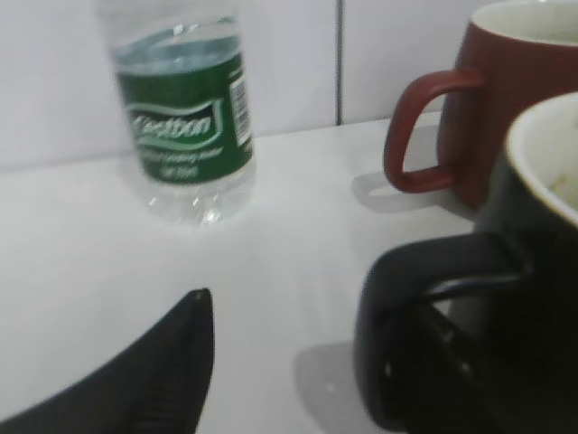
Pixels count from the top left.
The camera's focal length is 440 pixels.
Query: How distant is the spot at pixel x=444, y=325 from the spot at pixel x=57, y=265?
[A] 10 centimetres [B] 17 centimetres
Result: B
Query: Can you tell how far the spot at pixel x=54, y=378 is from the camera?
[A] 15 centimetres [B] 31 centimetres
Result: A
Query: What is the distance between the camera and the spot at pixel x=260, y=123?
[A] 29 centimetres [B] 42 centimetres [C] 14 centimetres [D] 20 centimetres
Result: A
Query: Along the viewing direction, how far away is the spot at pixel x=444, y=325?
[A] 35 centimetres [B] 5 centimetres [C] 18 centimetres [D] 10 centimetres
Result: D
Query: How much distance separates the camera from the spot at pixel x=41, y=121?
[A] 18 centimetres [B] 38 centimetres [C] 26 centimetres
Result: C
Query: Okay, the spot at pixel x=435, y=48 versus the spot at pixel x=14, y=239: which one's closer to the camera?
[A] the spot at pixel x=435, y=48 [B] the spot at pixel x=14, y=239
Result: B
